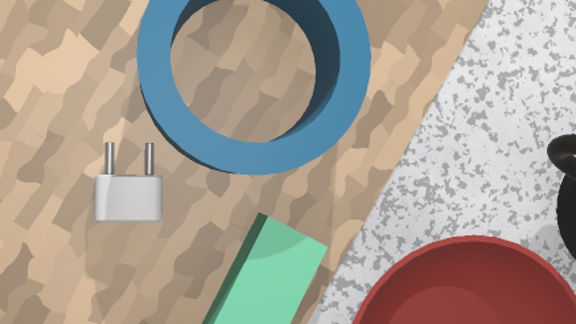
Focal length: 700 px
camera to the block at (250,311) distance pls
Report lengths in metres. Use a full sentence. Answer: The block at (250,311) lies at roughly 0.323 m from the camera.
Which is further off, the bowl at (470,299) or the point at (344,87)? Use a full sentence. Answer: From the camera's viewpoint, the farther of the bowl at (470,299) and the point at (344,87) is the bowl at (470,299).
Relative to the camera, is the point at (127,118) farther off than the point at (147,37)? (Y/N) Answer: Y
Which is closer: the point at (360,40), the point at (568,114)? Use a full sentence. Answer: Measured from the camera, the closer of the point at (360,40) and the point at (568,114) is the point at (360,40).
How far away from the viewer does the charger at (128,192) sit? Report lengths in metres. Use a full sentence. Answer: Along the camera's viewing axis, the charger at (128,192) is 0.328 m out.
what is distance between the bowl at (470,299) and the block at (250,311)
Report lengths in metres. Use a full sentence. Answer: A string stretched from the bowl at (470,299) to the block at (250,311) would measure 0.125 m.
